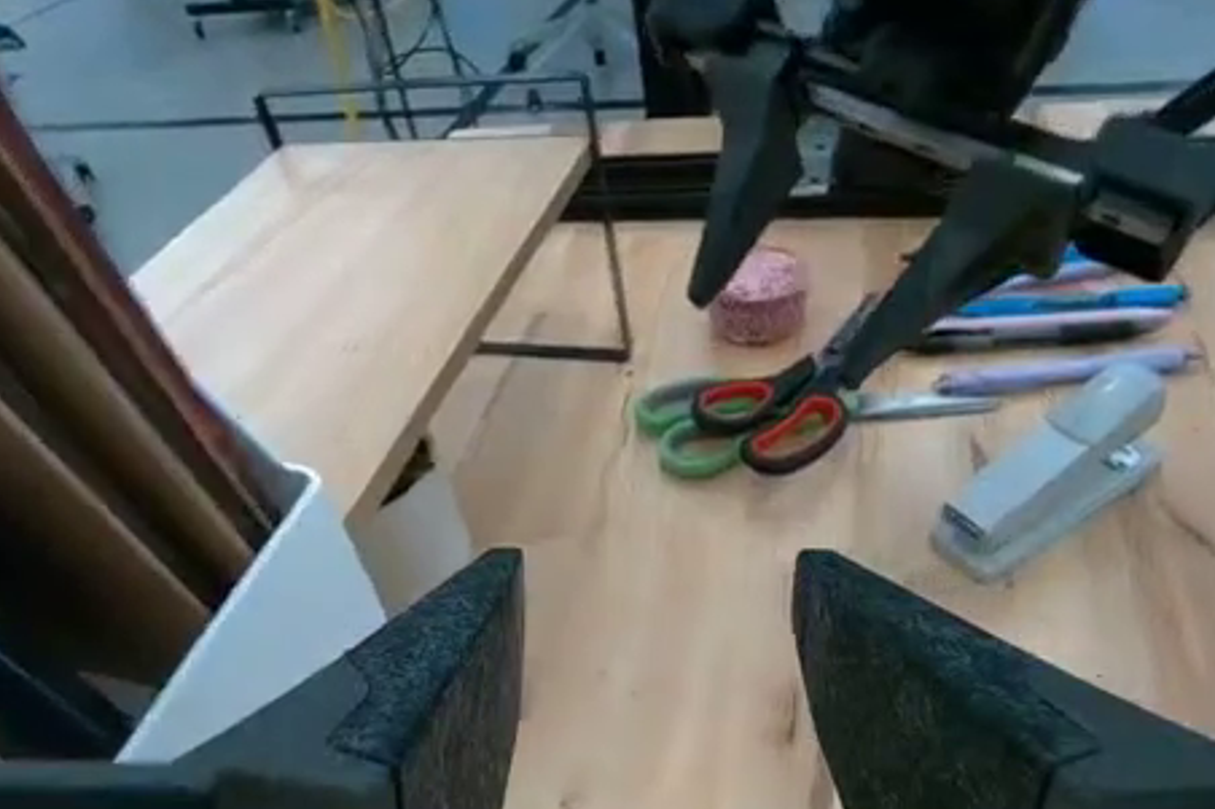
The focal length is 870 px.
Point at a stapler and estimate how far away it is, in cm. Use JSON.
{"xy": [1049, 474], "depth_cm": 39.5}
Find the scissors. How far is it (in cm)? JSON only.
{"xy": [807, 463], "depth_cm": 44.5}
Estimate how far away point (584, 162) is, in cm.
46.5
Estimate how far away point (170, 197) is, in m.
2.705
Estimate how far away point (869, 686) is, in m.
0.085
